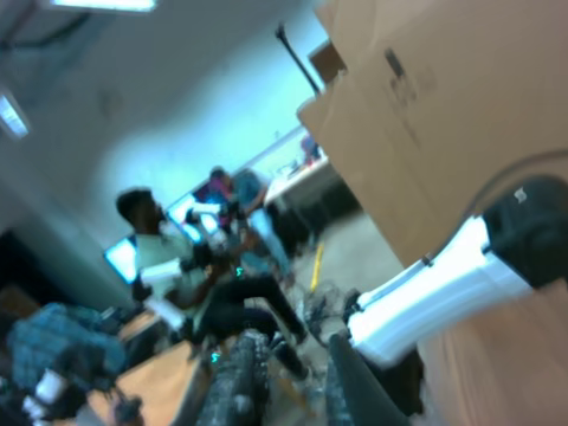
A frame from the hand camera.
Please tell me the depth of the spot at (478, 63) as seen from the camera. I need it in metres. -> It's about 0.791 m away.
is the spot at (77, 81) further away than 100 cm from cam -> yes
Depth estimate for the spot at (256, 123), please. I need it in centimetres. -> 341.3 cm.
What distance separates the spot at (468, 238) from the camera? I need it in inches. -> Estimated at 12.7 in.
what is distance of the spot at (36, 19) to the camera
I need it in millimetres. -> 3041 mm.
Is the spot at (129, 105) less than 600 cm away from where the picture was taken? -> yes
